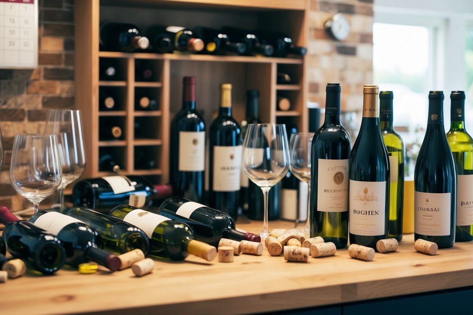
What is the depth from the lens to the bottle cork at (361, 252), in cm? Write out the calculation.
Opposite edges: (347, 249), (375, 255)
True size across the line of sight ≈ 5.6 cm
Size in pixels = √((375 − 347)² + (255 − 249)²) = 29 px
Focal length ≈ 540 px
Depth = focal length × true size ÷ size in pixels = 540 × 5.6 ÷ 29 = 104.3 cm
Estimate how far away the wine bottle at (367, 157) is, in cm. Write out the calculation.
Opposite edges: (371, 84), (370, 248)
True size across the line of sight ≈ 34.6 cm
Size in pixels = √((371 − 370)² + (248 − 84)²) = 164 px
Depth = focal length × true size ÷ size in pixels = 540 × 34.6 ÷ 164 = 113.9 cm
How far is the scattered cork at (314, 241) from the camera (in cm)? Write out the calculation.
Opposite edges: (302, 246), (323, 238)
True size across the line of sight ≈ 4.8 cm
Size in pixels = √((323 − 302)² + (246 − 238)²) = 22 px
Depth = focal length × true size ÷ size in pixels = 540 × 4.8 ÷ 22 = 117.8 cm
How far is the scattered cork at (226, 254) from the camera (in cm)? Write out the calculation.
Opposite edges: (225, 246), (225, 262)
True size across the line of sight ≈ 3.3 cm
Size in pixels = 262 − 246 = 16 px
Depth = focal length × true size ÷ size in pixels = 540 × 3.3 ÷ 16 = 111.4 cm
